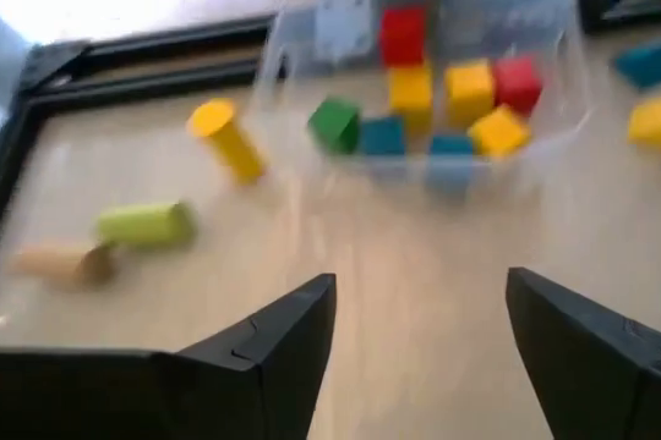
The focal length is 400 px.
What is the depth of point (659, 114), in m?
0.276
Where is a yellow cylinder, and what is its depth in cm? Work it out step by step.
Position in the image: (225, 137)
Edge pixels: (205, 103), (246, 184)
Size in pixels = sqrt((246 - 205)^2 + (184 - 103)^2) = 91 px
Physical size: about 6.6 cm
Depth = focal length * physical size / size in pixels = 400 * 6.6 / 91 = 29.0 cm
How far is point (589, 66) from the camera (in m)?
0.314
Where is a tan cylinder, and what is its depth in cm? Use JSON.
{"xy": [59, 260], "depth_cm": 26.7}
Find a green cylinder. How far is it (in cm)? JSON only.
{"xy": [145, 223], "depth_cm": 27.5}
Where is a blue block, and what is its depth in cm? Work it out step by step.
Position in the image: (644, 64)
Edge pixels: (638, 45), (651, 87)
Size in pixels = sqrt((651 - 638)^2 + (87 - 45)^2) = 44 px
Physical size: about 3.3 cm
Depth = focal length * physical size / size in pixels = 400 * 3.3 / 44 = 30.0 cm
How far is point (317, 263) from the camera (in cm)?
27.1
